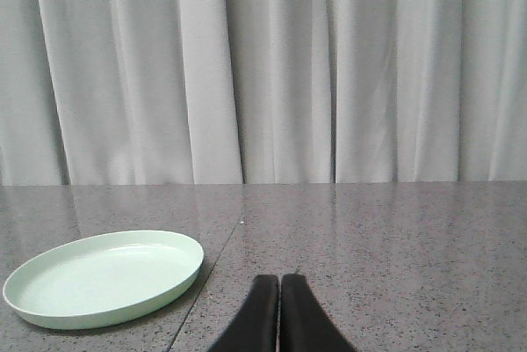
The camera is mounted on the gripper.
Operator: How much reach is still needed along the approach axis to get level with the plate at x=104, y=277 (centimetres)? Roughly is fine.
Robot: Something like 29 cm.
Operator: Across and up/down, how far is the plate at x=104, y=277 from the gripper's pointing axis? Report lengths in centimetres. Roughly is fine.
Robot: Move 18 cm to the left and 17 cm down.
